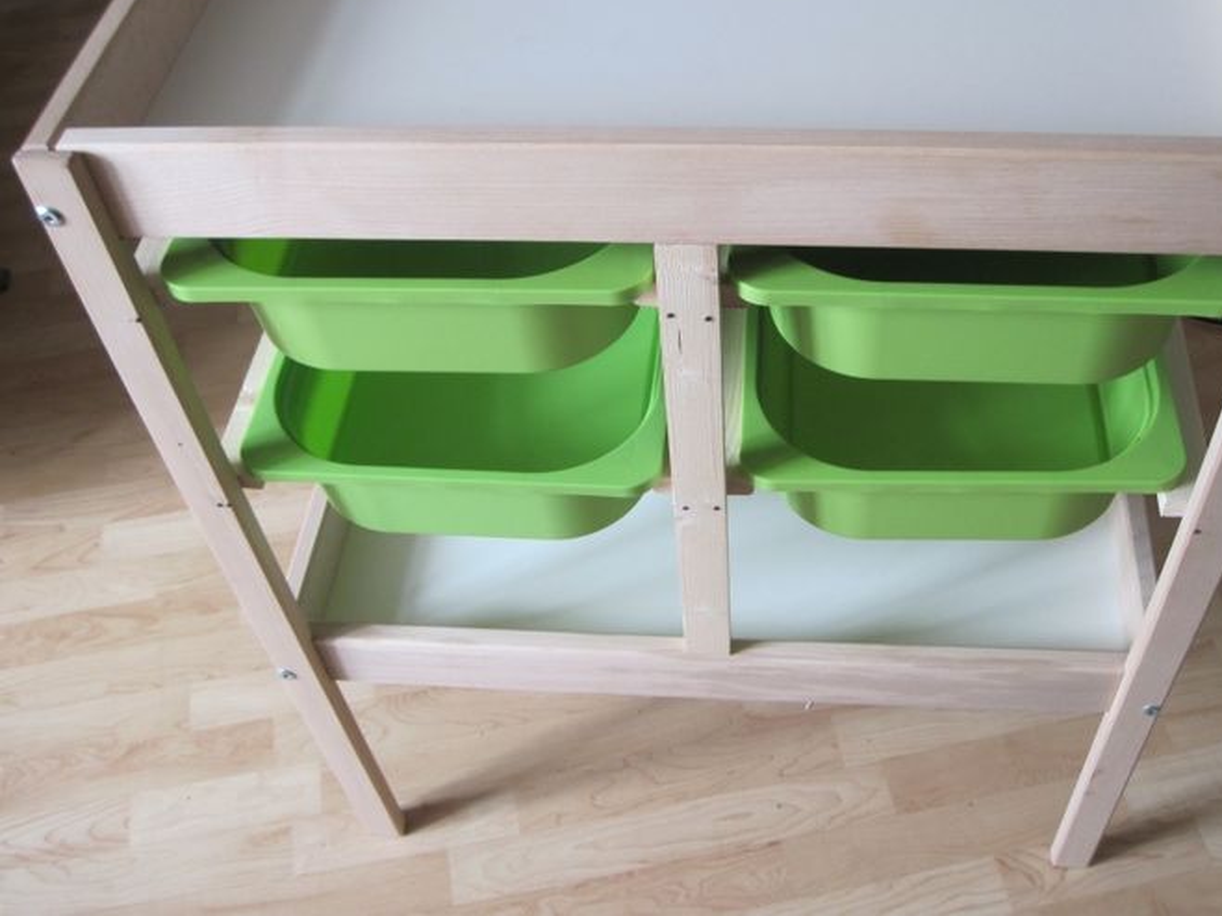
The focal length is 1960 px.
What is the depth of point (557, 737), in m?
1.759
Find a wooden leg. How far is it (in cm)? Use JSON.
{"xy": [1219, 496], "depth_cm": 124.2}
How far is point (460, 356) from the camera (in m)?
1.255
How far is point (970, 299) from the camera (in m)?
1.167
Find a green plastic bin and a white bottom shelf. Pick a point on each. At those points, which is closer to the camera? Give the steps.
Green plastic bin: pixel (983, 308), depth ≈ 117.4 cm
White bottom shelf: pixel (761, 583), depth ≈ 158.6 cm
Compare the depths: 117.4 < 158.6
Closer: green plastic bin
